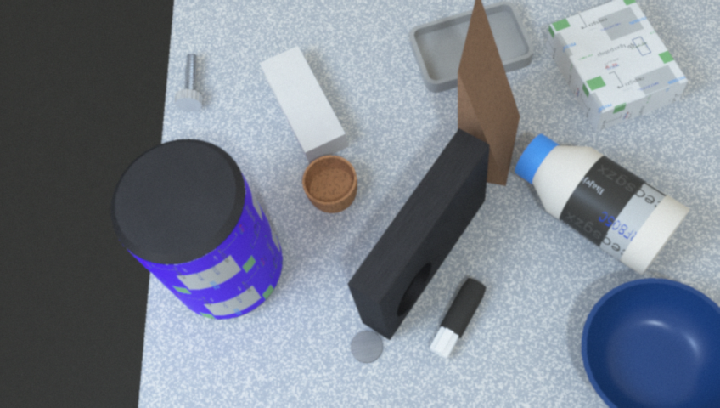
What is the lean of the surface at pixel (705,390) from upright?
42°
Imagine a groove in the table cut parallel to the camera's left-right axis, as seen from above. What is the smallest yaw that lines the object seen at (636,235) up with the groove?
41°
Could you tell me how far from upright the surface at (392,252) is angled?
90°
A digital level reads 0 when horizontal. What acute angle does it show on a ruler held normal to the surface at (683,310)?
35°
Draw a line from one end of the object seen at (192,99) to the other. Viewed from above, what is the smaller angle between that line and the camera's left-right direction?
88°
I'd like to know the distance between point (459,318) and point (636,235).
11 cm
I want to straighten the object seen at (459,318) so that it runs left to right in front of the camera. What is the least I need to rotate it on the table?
59°
